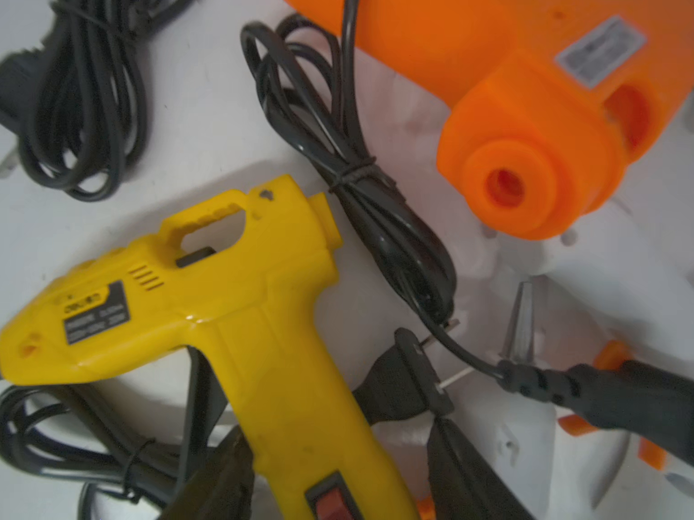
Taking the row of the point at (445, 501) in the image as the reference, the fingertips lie above it.
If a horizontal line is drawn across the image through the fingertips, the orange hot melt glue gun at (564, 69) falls above it.
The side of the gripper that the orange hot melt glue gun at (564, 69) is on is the right.
